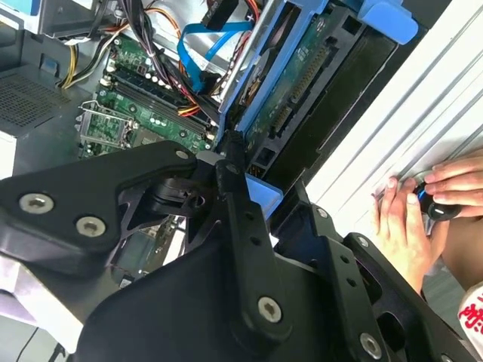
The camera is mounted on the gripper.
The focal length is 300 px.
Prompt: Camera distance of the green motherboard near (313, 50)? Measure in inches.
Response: 4.4

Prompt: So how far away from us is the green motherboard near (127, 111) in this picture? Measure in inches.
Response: 16.1

